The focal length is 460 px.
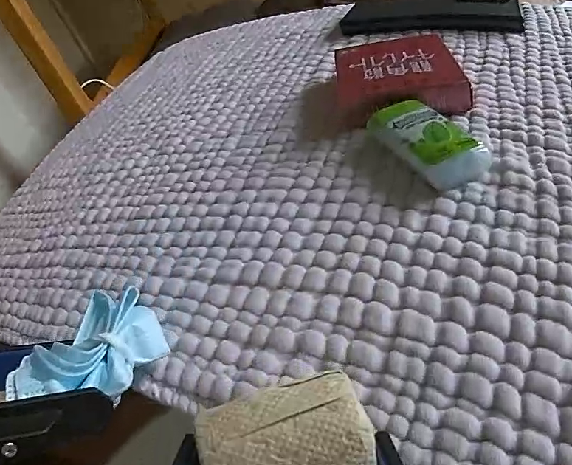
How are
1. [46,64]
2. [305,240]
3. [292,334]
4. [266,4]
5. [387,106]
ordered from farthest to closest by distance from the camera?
1. [266,4]
2. [46,64]
3. [387,106]
4. [305,240]
5. [292,334]

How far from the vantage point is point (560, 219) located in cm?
17.9

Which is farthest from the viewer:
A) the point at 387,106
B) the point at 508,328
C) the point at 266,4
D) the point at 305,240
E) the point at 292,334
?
the point at 266,4

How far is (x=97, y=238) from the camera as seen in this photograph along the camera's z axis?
0.282m

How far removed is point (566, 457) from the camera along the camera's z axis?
0.364 ft

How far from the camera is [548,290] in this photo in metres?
0.156

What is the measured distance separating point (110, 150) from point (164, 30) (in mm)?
1842

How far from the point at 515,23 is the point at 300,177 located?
0.789ft

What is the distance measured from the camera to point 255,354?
0.587 feet

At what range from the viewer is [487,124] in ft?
0.788

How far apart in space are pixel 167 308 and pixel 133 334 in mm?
39

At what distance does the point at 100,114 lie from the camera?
462mm

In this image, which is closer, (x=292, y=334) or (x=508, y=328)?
(x=508, y=328)

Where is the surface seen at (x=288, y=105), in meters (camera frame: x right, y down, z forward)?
(0.002, -0.092, 0.319)

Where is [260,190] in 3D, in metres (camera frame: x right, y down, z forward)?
(-0.014, -0.024, 0.257)

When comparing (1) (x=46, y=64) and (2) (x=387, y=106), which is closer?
(2) (x=387, y=106)

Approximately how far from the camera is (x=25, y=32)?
927mm

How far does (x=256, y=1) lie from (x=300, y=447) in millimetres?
2100

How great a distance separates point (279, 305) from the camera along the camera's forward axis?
19.3 centimetres

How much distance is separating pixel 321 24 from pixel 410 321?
0.362m

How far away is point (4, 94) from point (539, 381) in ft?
6.038

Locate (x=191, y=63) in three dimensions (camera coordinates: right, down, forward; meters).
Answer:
(-0.101, -0.191, 0.471)

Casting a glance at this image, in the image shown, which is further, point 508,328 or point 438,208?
point 438,208
